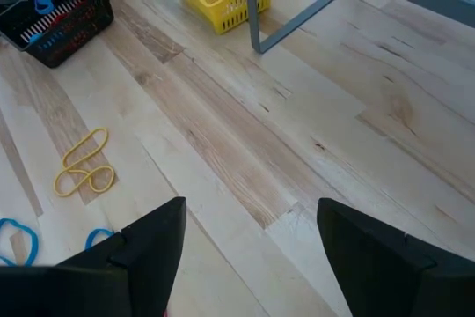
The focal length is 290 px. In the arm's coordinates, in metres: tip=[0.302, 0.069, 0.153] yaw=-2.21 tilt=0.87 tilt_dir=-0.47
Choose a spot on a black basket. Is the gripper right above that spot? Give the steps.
Black basket: at (79, 18)
Where the gripper would land: (273, 268)
Offset right in the image ≈ -0.248 m
Offset up in the image ≈ 0.337 m
Image right, in the arm's axes = (cos(yaw), sin(yaw)) = (cos(-2.21), sin(-2.21)) = (-0.597, -0.803)
Image up, in the arm's axes = (-sin(yaw), cos(yaw)) = (0.803, -0.597)
Move = offset right × image right + offset up × image up = -0.248 × (-0.597, -0.803) + 0.337 × (0.803, -0.597) = (0.419, -0.002) m
Goal = tip + move = (0.302, 0.069) + (0.419, -0.002) = (0.721, 0.067) m
Distance to move = √(0.419² + (-0.002)²) = 0.419 m
Lined up (within 0.02 m)? 0.419 ≥ 0.02, so no
